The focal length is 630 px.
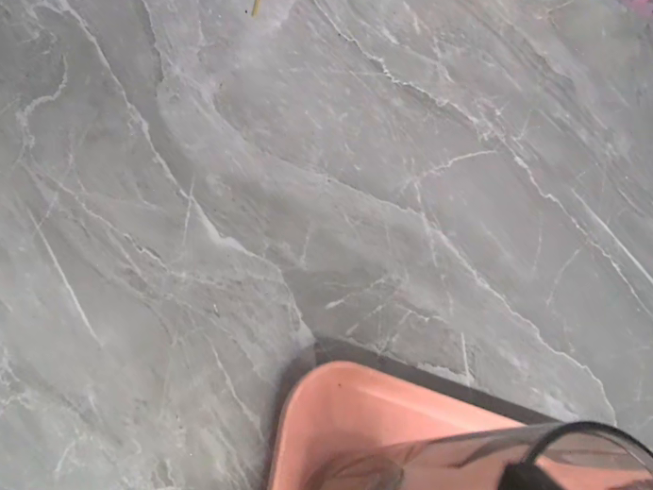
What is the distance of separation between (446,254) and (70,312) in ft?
0.718

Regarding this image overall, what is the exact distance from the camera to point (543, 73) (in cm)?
47.8

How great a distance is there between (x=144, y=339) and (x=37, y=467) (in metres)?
0.066

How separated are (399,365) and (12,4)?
27.1 centimetres

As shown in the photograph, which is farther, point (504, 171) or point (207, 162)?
point (504, 171)

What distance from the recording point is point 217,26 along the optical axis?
0.350 m

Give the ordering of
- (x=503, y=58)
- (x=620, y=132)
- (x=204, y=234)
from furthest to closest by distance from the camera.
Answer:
(x=620, y=132) → (x=503, y=58) → (x=204, y=234)

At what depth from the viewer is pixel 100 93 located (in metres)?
0.307

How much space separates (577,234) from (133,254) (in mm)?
296

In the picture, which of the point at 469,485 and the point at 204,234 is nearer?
the point at 469,485

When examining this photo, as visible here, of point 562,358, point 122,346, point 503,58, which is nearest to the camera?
point 122,346

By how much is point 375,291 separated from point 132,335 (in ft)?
0.448

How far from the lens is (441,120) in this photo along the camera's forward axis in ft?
1.375

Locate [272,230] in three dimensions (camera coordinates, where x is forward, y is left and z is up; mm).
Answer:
(341, 31, 8)

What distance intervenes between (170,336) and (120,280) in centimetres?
3.4

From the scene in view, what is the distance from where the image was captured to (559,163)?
1.521 ft

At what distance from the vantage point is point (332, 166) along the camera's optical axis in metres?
0.369

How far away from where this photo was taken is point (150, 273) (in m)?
0.303

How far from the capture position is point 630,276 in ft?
1.544

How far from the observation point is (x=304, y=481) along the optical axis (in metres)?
0.317

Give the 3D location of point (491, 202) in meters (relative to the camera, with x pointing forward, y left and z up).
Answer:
(0.423, -0.099, 0.028)

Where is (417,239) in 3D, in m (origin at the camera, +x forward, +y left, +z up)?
(0.389, -0.049, 0.006)
